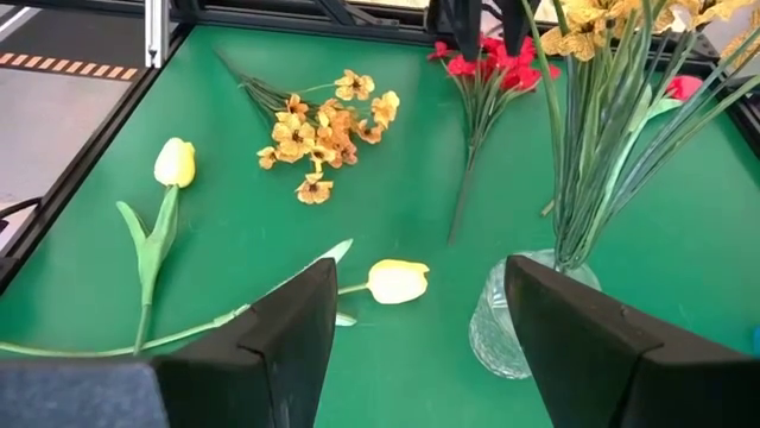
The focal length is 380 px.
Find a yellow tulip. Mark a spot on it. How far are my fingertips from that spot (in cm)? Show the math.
Where the fingertips would meet: pixel (416, 278), depth ≈ 10.9 cm
Yellow tulip: pixel (172, 171), depth ≈ 34.7 cm
Forward = object depth − fingertip depth = 34.7 − 10.9 = 23.8 cm
Right of the fingertips ≈ -19.8 cm
Down from the fingertips ≈ -5.6 cm
Straight-line distance = √(forward² + right² + down²) = √(23.8² + (-19.8)² + (-5.6)²) = 31.5 cm
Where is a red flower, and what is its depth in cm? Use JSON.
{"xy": [684, 85], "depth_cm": 48.2}
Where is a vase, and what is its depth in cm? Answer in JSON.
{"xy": [496, 360], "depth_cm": 27.2}
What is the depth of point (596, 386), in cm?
6.7
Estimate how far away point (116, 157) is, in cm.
38.4
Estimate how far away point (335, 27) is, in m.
0.536
